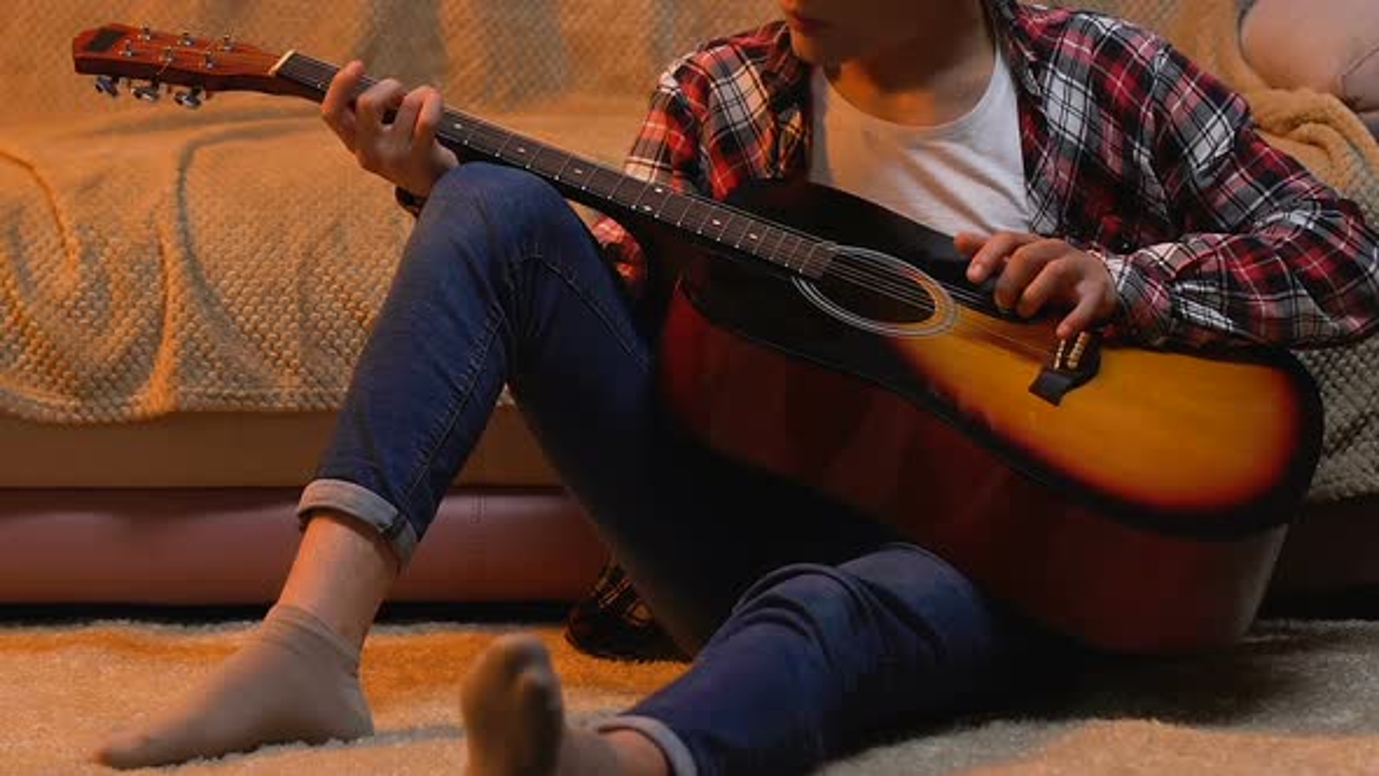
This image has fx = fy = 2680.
distance from camera to the guitar fretboard? Round it.

7 feet.

Let me know the depth of the guitar @ (915, 379). Round it.

7 feet.

Which is farther away in this picture, point (452, 267) or point (309, 204)?

Point (309, 204).

How far is the rolled jeans cuff @ (361, 513) away from the guitar fretboard @ (608, 185)? Round it.

1 foot.

i need the depth for the rolled jeans cuff @ (361, 513)
Round it.

6 feet.

depth from camera for point (543, 291)
Round it.

7 feet.

Depth reading at point (1244, 534)? Round it.

7 feet.

